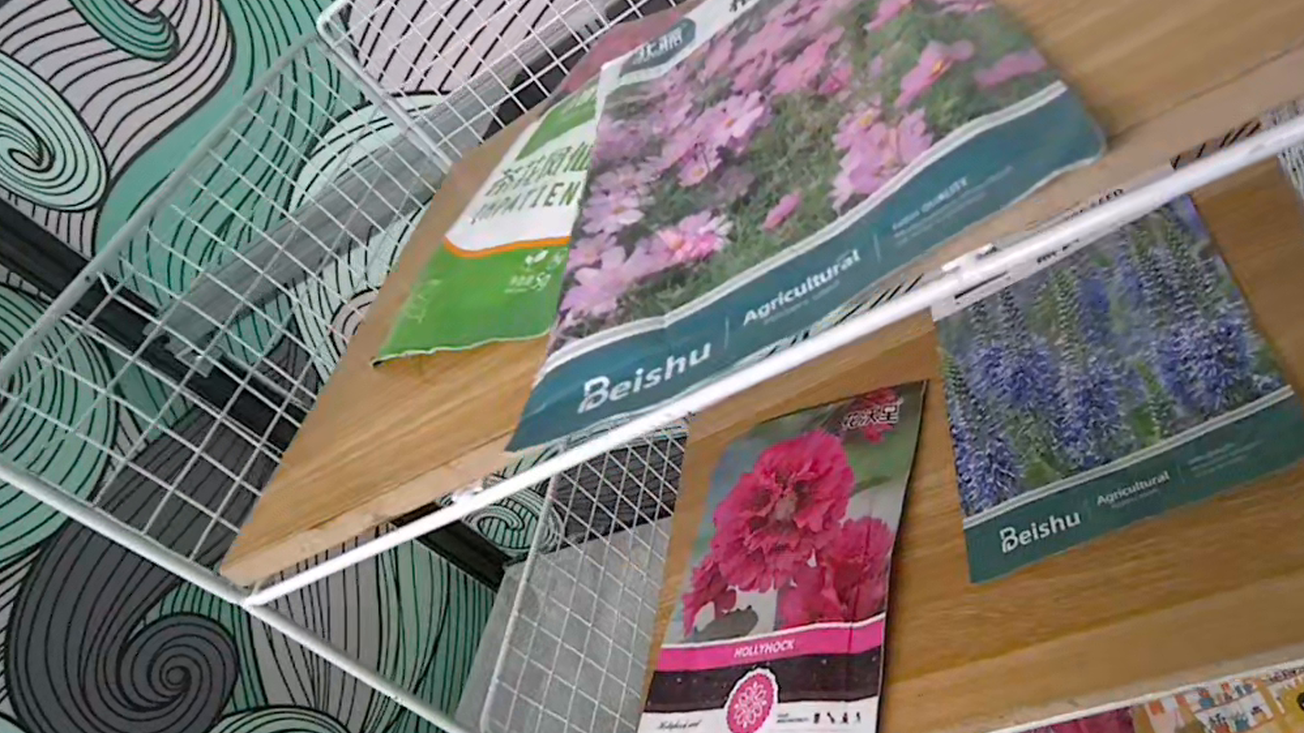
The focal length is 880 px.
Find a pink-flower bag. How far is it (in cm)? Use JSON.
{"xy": [804, 148], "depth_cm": 18.1}
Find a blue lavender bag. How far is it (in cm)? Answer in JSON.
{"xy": [1102, 378], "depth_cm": 30.6}
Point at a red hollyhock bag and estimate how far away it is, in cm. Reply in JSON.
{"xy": [791, 581], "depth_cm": 33.5}
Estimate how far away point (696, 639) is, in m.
0.351
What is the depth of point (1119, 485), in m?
0.276
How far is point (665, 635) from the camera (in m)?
0.363
